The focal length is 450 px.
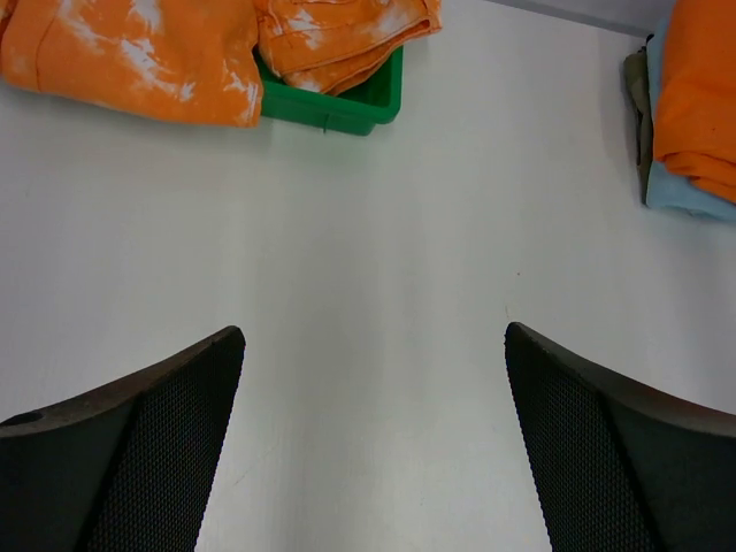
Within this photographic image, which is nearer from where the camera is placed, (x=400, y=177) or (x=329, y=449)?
(x=329, y=449)

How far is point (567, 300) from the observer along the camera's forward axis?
49.6 cm

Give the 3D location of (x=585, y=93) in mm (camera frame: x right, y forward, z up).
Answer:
(272, 575, 237)

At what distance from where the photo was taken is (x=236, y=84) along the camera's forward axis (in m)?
0.352

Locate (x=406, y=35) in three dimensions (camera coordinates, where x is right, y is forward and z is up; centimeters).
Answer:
(3.0, 42.4, 23.0)

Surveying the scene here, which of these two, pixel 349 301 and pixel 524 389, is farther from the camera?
pixel 349 301

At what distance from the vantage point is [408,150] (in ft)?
1.594

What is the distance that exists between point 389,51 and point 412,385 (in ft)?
1.056

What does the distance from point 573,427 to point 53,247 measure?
0.420 m

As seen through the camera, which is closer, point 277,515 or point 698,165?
point 277,515

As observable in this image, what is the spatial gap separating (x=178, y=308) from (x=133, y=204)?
10.3cm

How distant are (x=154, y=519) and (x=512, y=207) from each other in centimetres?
47.7

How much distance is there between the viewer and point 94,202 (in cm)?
38.9

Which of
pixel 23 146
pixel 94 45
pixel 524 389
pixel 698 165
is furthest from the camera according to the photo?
pixel 698 165

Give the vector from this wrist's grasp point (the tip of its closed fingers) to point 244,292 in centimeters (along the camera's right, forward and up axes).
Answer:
(-11.6, 25.7, 0.5)

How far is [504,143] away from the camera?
0.522 m

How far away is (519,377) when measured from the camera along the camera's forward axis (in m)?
0.134

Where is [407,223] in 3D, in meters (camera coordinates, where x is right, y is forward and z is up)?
(0.034, 0.466, 0.056)

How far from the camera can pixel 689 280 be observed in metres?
0.551

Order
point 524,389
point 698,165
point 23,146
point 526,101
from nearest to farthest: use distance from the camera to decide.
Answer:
point 524,389 → point 23,146 → point 698,165 → point 526,101

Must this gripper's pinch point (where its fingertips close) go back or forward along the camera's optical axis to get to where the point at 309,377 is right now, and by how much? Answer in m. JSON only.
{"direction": "forward", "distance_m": 0.256}

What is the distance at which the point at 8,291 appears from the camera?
0.357 m

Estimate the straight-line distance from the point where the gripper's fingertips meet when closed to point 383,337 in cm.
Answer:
28.5

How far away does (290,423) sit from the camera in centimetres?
39.2

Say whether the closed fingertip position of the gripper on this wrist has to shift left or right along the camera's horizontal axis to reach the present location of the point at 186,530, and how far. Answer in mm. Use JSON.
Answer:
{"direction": "left", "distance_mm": 42}

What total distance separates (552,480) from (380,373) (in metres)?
0.318

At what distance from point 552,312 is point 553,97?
10.79 inches
